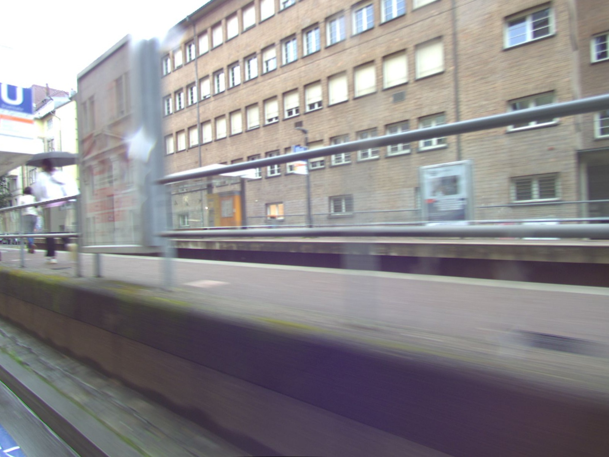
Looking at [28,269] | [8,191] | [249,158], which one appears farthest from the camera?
[8,191]

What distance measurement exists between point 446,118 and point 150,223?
246cm

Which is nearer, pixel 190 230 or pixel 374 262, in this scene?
pixel 190 230

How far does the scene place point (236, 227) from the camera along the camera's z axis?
232cm

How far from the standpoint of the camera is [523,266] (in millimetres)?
8955

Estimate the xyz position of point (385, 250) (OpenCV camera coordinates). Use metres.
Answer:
(2.17, 0.56, 10.37)

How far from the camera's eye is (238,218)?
7.91ft

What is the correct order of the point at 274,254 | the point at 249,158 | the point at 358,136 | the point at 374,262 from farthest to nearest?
1. the point at 274,254
2. the point at 374,262
3. the point at 249,158
4. the point at 358,136

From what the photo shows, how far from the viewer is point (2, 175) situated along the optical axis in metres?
12.3

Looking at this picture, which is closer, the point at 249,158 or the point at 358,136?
the point at 358,136

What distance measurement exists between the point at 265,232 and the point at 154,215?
1.40 m

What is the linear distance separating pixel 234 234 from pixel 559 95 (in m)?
1.80

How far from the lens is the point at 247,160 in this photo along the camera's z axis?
2246 mm

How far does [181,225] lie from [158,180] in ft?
1.55

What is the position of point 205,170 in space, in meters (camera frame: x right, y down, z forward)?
(-0.69, -0.39, 2.61)

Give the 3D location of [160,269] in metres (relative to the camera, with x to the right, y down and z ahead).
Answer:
(-1.87, 0.51, 4.82)

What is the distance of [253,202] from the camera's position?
92.3 inches

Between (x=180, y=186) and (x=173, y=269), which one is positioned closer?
(x=180, y=186)

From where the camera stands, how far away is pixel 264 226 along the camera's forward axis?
6.98ft

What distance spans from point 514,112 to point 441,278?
7.06 feet

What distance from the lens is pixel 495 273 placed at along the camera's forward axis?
30.9 feet

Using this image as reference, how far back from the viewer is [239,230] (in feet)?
7.32

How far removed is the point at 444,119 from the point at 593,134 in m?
21.4
